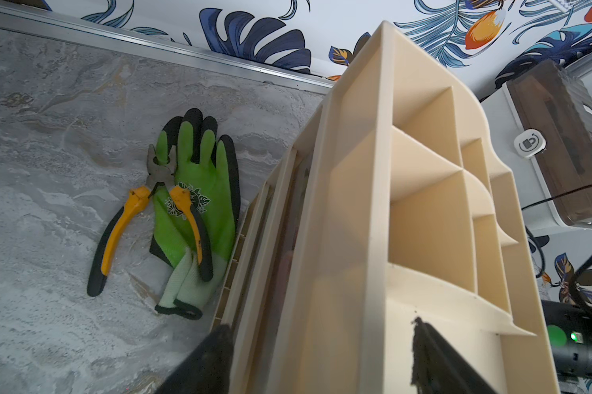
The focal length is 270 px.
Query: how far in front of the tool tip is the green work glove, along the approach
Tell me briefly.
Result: I'd say 25 cm.
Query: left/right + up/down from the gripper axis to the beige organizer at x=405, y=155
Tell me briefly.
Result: Shift 4 cm to the right and 4 cm up.
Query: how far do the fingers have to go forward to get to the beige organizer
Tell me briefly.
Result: The beige organizer is 6 cm ahead.
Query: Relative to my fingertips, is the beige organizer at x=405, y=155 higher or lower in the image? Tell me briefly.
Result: In the image, the beige organizer at x=405, y=155 appears higher than the fingertips.
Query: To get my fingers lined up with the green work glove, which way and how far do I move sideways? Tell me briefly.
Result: Probably 15 cm to the left.
